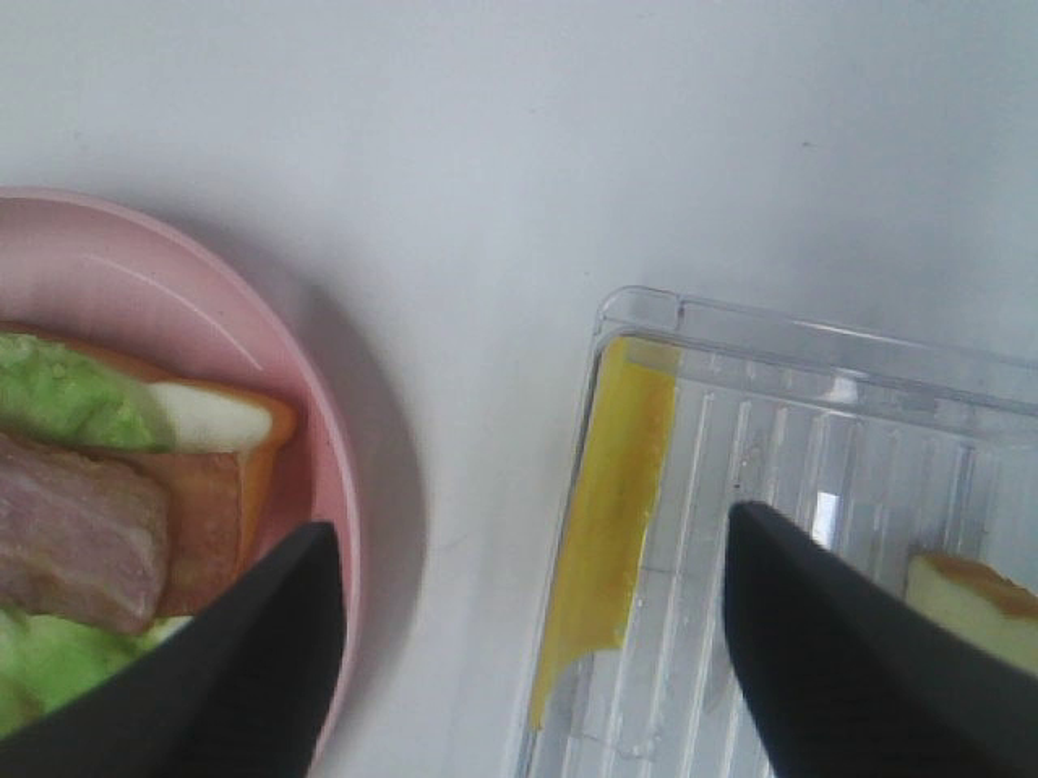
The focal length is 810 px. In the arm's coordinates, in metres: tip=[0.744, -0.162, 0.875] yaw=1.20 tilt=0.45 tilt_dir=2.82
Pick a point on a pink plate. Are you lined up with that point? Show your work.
Pink plate: pixel (94, 271)
Spot straight below the gripper: (520, 496)
Error right in the image ≈ -0.128 m
Error up in the image ≈ 0.066 m
Image right, in the arm's axes = (cos(yaw), sin(yaw)) = (cos(1.20), sin(1.20)) = (0.362, 0.932)
Image up, in the arm's axes = (-sin(yaw), cos(yaw)) = (-0.932, 0.362)
Move = error right × image right + error up × image up = -0.128 × (0.362, 0.932) + 0.066 × (-0.932, 0.362) = (-0.108, -0.095) m
Goal = tip + move = (0.744, -0.162) + (-0.108, -0.095) = (0.636, -0.257) m
Distance to move = √((-0.108)² + (-0.095)²) = 0.144 m
Lined up (within 0.02 m)? 0.144 ≥ 0.02, so no
